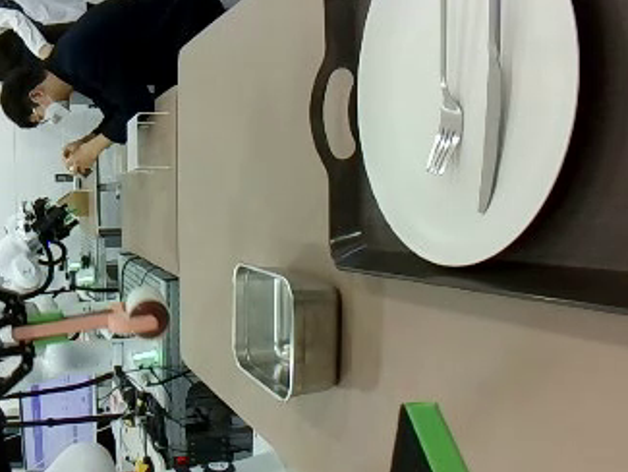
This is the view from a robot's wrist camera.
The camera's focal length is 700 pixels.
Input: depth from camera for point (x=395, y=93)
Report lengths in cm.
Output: 56.3 centimeters
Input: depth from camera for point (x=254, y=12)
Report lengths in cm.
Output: 90.6 centimeters
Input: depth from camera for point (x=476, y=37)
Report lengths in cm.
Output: 46.7 centimeters
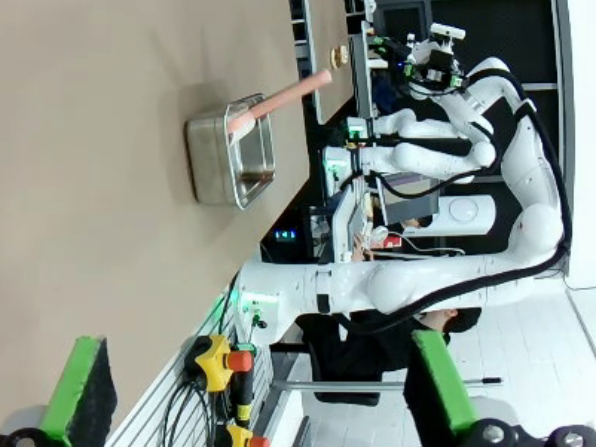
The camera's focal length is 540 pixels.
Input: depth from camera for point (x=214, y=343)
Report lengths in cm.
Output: 93.4 centimeters
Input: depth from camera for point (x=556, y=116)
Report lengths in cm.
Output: 421.3 centimeters
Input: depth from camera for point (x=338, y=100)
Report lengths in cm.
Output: 249.5 centimeters
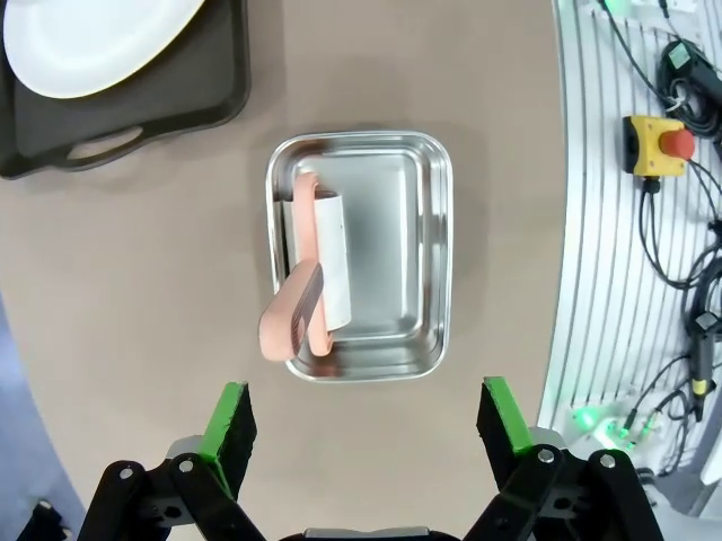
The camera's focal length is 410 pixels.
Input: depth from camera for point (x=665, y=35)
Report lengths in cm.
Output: 41.0 centimeters
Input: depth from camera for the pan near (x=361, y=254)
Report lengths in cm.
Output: 34.2 centimeters
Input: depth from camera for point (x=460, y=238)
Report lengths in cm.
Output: 34.3 centimeters
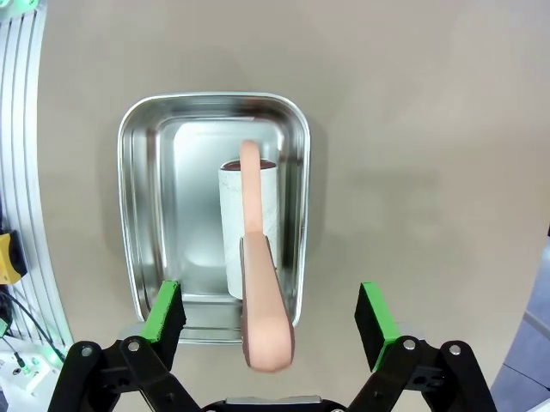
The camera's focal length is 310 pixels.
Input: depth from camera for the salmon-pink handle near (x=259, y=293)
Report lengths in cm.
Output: 12.6 centimeters
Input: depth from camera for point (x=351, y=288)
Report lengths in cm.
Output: 28.9 centimeters
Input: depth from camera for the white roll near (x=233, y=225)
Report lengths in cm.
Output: 21.3 centimeters
